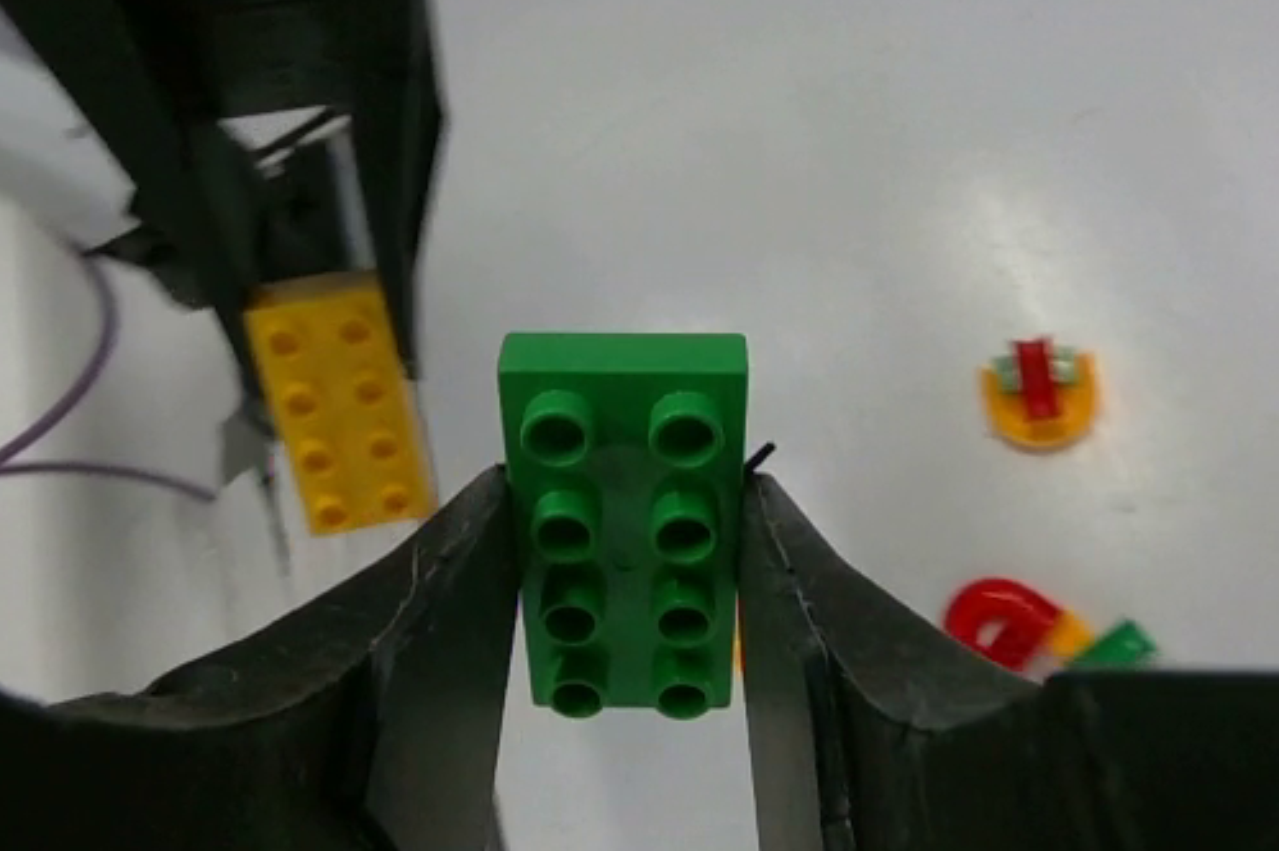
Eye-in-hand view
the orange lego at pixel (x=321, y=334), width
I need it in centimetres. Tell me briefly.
Around 3.2 centimeters, I'd say.
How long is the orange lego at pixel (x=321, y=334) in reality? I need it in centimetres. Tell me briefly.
Best guess, 6.4 centimeters.
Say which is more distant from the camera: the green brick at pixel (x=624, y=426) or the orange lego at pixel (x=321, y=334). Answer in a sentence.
The orange lego sits farther back.
